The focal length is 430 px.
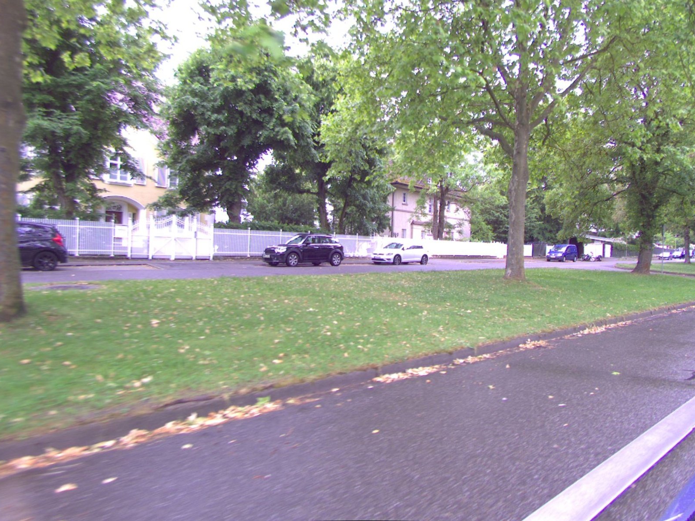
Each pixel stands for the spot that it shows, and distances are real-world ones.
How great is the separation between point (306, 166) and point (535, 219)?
35.3 m

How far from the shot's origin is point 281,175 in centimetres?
3070

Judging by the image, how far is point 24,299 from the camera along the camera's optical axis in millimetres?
6266

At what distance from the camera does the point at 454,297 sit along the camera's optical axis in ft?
35.9

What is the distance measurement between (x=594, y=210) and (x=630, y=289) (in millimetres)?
12561

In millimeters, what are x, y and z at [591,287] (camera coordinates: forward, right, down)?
(14716, 8527, 899)

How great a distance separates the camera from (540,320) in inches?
346

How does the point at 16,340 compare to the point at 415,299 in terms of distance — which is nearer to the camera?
the point at 16,340

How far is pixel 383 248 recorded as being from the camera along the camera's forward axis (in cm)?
2612

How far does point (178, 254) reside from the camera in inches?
863

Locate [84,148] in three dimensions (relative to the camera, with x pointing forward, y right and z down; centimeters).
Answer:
(1921, -1140, -470)

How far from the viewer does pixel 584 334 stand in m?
8.46

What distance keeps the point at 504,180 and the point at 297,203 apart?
23.5 m

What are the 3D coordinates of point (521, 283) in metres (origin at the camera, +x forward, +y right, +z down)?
(13.68, 5.62, 0.71)

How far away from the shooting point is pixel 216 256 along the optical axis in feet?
75.9

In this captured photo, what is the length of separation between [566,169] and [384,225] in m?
20.4

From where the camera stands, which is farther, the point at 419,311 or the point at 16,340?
the point at 419,311

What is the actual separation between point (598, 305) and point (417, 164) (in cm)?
603

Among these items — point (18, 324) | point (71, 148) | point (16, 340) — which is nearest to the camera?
point (16, 340)

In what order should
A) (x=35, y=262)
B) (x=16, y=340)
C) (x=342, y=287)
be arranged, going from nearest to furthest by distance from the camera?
(x=16, y=340) → (x=342, y=287) → (x=35, y=262)

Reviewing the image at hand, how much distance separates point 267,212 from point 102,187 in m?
13.1

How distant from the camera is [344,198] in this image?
34015 millimetres

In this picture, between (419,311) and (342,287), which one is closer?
(419,311)
